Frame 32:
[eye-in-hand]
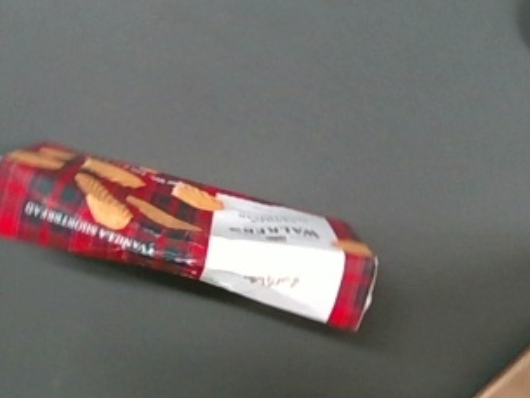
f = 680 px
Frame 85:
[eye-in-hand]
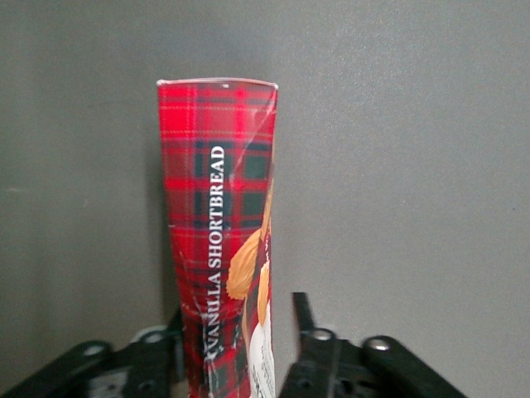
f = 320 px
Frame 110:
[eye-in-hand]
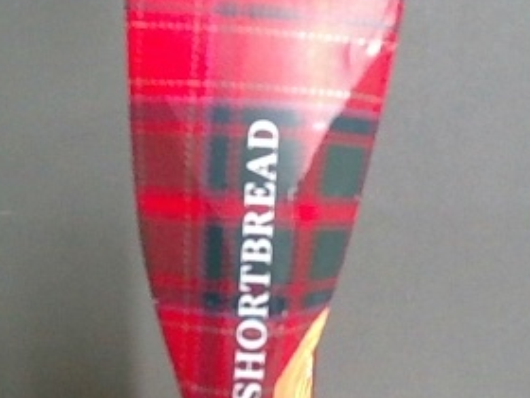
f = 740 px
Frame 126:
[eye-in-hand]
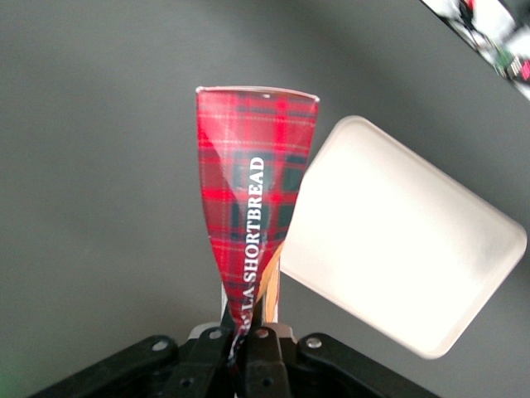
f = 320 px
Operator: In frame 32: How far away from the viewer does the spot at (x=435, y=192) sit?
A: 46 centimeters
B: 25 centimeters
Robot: A
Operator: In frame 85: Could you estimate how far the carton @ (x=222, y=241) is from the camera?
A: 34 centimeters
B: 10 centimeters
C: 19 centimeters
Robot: B
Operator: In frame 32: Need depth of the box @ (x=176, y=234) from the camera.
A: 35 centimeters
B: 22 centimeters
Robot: A
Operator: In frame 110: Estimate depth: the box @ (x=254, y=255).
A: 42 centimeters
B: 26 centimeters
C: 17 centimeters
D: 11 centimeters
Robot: D
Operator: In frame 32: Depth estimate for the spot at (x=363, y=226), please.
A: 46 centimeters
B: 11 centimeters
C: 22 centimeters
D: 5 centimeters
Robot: A
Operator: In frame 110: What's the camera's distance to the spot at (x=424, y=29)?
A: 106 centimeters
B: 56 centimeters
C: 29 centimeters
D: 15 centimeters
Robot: B
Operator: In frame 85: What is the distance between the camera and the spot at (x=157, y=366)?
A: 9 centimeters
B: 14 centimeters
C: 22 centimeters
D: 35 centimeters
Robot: A
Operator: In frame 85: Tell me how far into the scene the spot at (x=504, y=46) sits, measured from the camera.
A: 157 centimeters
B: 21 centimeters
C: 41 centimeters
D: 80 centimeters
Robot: B
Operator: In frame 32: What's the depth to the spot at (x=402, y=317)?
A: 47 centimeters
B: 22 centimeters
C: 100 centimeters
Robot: A
